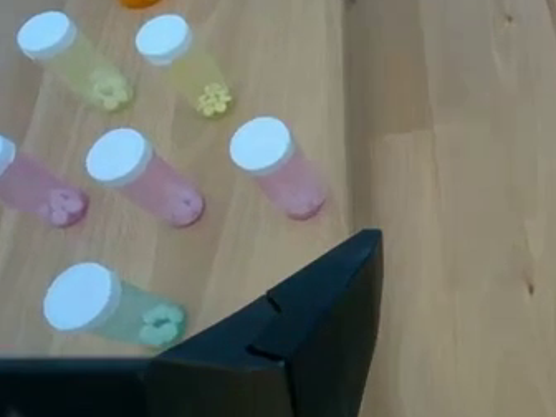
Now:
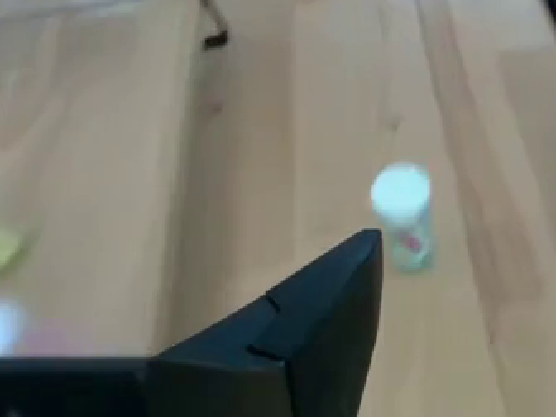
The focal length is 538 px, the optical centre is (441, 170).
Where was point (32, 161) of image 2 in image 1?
[223, 33]
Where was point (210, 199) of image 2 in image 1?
[357, 73]
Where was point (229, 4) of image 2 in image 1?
out of view
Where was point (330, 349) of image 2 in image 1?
on the gripper
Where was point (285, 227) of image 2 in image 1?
[422, 97]
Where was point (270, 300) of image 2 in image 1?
on the gripper
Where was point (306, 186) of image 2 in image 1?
[437, 65]
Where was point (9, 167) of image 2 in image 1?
[205, 38]
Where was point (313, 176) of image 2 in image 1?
[442, 57]
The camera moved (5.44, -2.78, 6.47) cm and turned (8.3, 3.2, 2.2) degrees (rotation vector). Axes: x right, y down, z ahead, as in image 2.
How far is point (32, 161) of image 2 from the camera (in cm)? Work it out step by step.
In image 1: (223, 33)
Lens distortion: too large to triangulate
Depth by eye ≈ 28.2 cm
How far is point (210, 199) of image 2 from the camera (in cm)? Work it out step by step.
In image 1: (357, 73)
Lens distortion: small
Corrected for the turn = (357, 73) rotated by (-8.3, -3.2, -2.2) degrees = (325, 155)
Parallax in x = 325 - 210 = 115 px
Pixels from centre = 325 - 441 = -116 px
Depth = (focal length × move right - pixels from centre × move ahead) / parallax = (538 × 5.44 - (-116) × 6.47) / 115 = (2926.72 - (-750.52)) / 115 = 3677.24 / 115 = 32.0 cm
